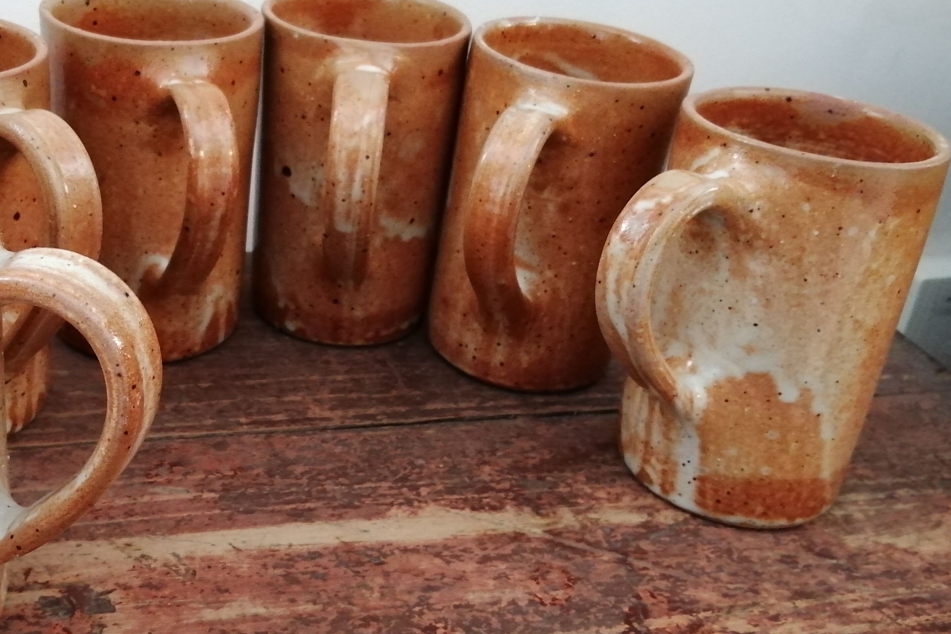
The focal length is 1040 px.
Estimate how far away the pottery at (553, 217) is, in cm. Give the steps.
Opposite edges: (586, 21), (513, 388)
Actual span: about 14.1 cm
Span in pixels = sqrt((586 - 513)^2 + (388 - 21)^2) = 374 px
Distance from the camera = focal length * actual span / span in pixels = 1040 * 14.1 / 374 = 39.2 cm
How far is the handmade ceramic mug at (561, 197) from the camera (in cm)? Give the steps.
Opposite edges: (589, 22), (516, 389)
Actual span: about 14.1 cm
Span in pixels = sqrt((589 - 516)^2 + (389 - 22)^2) = 374 px
Distance from the camera = focal length * actual span / span in pixels = 1040 * 14.1 / 374 = 39.2 cm
